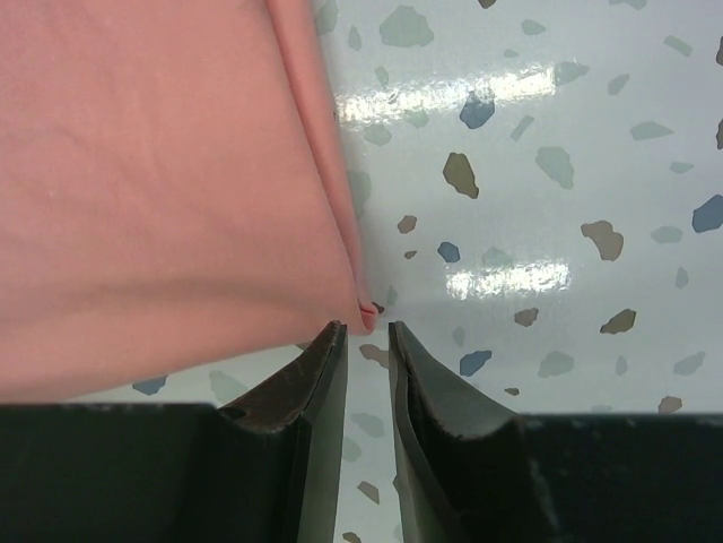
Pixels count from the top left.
closer one (pixel <63, 406>, the shirt at <159, 192>)	pixel <63, 406>
pixel <595, 317> distance from the shirt at <159, 192>	18.3 cm
pixel <228, 317> depth	17.8 cm
pixel <362, 218> camera range	18.2 cm
3D dist pixel <362, 218> to pixel <477, 95>	6.5 cm
pixel <595, 317> distance from lens	18.3 cm
camera range to pixel <477, 95>	16.9 cm
